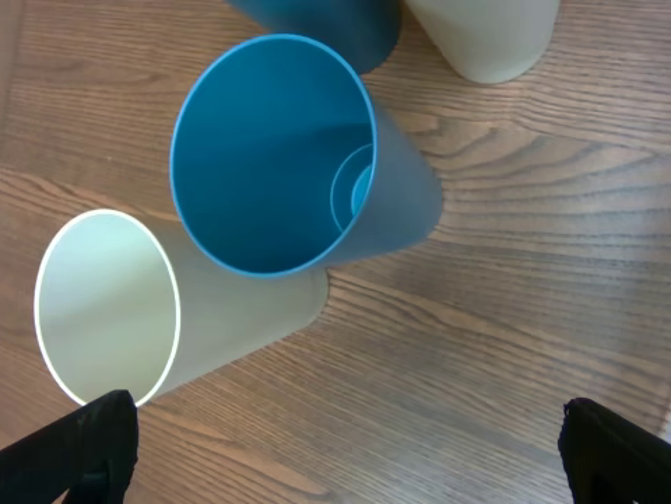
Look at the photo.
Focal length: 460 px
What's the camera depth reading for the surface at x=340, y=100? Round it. 22 centimeters
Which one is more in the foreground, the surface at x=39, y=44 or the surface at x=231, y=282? The surface at x=231, y=282
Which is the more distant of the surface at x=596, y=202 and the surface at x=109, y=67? The surface at x=109, y=67
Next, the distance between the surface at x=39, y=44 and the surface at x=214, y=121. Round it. 42 centimeters
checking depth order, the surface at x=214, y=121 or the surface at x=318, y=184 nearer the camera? The surface at x=214, y=121
